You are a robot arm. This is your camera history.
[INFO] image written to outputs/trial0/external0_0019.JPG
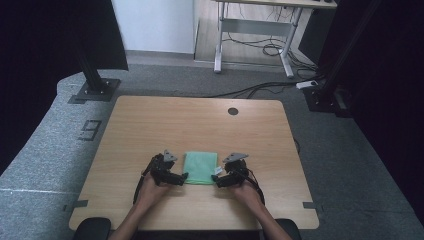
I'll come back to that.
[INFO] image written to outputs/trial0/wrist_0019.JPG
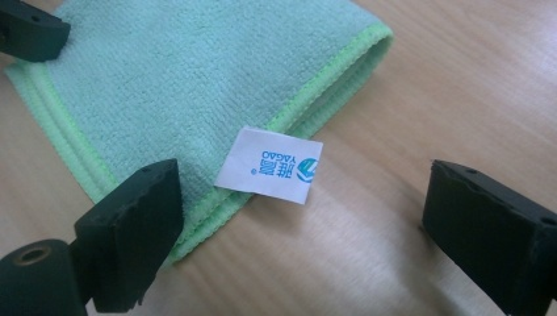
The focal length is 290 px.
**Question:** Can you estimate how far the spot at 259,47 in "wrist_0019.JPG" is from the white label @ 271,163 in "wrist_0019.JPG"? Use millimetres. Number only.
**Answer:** 43

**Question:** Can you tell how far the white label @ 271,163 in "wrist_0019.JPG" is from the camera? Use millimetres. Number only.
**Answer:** 88

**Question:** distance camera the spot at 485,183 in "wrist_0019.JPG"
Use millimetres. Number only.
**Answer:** 68

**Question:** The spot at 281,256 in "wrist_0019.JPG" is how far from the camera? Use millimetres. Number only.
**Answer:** 96

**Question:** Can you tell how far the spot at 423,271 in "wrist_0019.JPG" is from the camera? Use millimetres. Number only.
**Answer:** 93

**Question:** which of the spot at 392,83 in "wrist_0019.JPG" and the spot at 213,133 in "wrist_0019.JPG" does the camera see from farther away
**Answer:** spot at 392,83 in "wrist_0019.JPG"

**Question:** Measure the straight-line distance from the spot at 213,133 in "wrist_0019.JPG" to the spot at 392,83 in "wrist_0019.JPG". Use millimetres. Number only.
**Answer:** 83

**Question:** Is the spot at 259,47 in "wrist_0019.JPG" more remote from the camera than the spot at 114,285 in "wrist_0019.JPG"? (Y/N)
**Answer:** Y

